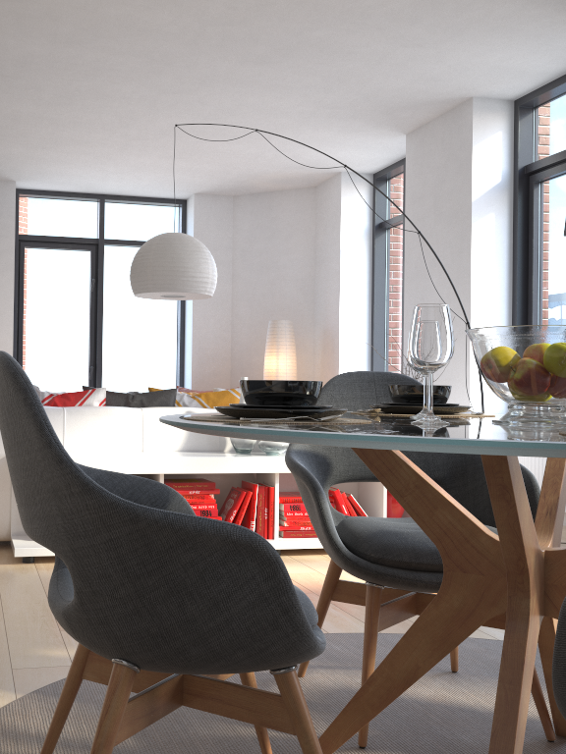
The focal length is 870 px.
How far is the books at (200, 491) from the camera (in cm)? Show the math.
Endpoints: (175, 490), (220, 490)
True span ≈ 22.3 cm
Span in the image = 220 − 175 = 45 px
Distance from the camera = focal length × true span ÷ span in the image = 870 × 22.3 ÷ 45 = 431.1 cm
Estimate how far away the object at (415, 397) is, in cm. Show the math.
Endpoints: (372, 407), (469, 407)
True span ≈ 25.2 cm
Span in the image = 469 − 372 = 97 px
Distance from the camera = focal length × true span ÷ span in the image = 870 × 25.2 ÷ 97 = 226.0 cm
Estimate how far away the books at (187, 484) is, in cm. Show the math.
Endpoints: (164, 484), (215, 484)
True span ≈ 25.7 cm
Span in the image = 215 − 164 = 51 px
Distance from the camera = focal length × true span ÷ span in the image = 870 × 25.7 ÷ 51 = 438.4 cm
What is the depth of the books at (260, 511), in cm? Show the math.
Endpoints: (261, 484), (260, 535)
True span ≈ 26.4 cm
Span in the image = √((261 − 260)² + (535 − 484)²) = 51 px
Distance from the camera = focal length × true span ÷ span in the image = 870 × 26.4 ÷ 51 = 450.4 cm
